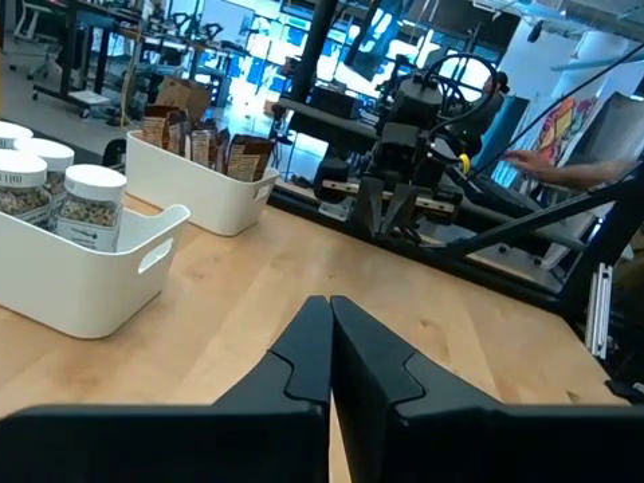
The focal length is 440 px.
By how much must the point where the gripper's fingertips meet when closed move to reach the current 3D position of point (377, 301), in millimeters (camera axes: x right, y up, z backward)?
(69, -56, -450)

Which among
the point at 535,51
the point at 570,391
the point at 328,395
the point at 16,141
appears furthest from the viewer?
the point at 535,51

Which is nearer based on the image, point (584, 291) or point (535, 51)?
point (584, 291)

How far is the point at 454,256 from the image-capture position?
74.8cm

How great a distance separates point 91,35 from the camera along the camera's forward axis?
4.186 m

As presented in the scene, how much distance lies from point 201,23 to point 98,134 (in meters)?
1.482

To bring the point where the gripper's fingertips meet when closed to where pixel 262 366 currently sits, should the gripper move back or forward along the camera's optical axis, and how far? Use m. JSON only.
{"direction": "back", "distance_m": 0.041}

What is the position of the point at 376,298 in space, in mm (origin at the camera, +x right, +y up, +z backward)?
(68, -73, -567)

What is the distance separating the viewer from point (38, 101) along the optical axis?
12.703ft

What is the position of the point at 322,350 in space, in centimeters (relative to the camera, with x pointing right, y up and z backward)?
(0.0, -1.9, -7.5)

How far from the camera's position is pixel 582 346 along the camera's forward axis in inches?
25.95

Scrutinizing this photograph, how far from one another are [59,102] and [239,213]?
4.491 meters

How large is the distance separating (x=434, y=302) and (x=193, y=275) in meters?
0.337

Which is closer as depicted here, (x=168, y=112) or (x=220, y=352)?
(x=220, y=352)

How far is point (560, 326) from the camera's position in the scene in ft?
2.304

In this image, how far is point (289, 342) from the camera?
7.8cm

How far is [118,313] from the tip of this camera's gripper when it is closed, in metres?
0.268

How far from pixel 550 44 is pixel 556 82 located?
373mm

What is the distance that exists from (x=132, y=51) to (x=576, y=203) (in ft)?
14.979

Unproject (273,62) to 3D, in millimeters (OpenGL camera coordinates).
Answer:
(-469, 1690, -4083)

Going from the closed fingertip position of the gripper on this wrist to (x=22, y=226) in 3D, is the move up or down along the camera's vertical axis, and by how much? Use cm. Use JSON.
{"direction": "up", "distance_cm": 3.1}

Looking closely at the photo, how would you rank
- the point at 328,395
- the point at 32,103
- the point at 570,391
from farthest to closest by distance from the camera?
1. the point at 32,103
2. the point at 570,391
3. the point at 328,395

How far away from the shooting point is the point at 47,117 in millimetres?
3507

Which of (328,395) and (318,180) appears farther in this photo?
(318,180)

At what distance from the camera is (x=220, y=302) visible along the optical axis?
0.428 metres

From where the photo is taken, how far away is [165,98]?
2609mm

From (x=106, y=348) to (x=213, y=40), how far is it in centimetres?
436.9
